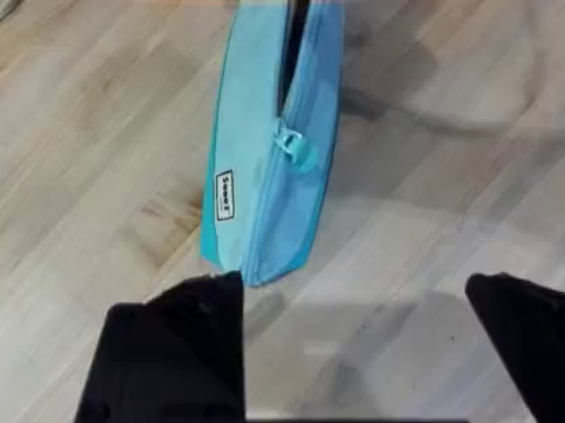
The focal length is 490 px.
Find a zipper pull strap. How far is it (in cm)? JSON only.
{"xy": [289, 139], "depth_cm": 27.0}
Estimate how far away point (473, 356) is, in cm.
32.4
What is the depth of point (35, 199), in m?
0.41
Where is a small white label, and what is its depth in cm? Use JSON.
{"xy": [226, 210], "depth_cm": 31.9}
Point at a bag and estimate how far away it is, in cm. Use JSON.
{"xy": [277, 108], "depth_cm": 27.8}
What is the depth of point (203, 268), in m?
0.37
